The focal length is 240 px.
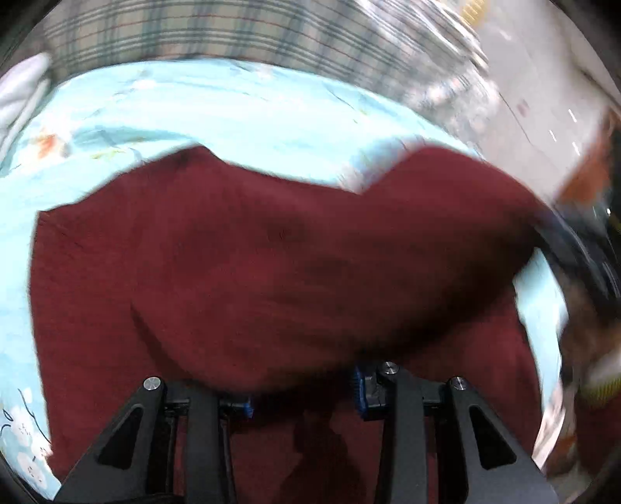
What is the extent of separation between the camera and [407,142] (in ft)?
1.339

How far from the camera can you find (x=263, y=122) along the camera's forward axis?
0.882 ft

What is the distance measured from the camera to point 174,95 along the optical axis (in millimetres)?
228

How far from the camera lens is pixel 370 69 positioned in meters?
0.375

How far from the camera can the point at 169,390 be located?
0.067m

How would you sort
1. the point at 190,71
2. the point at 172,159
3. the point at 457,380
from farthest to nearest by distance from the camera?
the point at 190,71 > the point at 172,159 > the point at 457,380

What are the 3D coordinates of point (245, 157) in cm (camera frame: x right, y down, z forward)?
(-6.4, -11.0, 23.3)

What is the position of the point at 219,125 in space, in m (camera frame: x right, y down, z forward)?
(-0.102, -0.160, 0.237)

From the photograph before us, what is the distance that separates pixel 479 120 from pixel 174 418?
100.7 cm

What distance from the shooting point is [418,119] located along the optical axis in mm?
475

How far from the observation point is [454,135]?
59.1 cm

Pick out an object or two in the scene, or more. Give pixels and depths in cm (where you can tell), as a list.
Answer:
- light blue floral bedsheet (233, 113): 25.5 cm
- dark red knitted sweater (272, 271)

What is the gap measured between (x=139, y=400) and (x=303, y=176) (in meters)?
0.251

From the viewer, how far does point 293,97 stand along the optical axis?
31.8 cm

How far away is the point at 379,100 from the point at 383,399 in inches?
21.05

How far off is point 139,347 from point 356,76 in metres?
0.548

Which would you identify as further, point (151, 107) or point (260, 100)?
point (260, 100)

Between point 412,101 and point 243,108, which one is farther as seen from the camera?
point 412,101
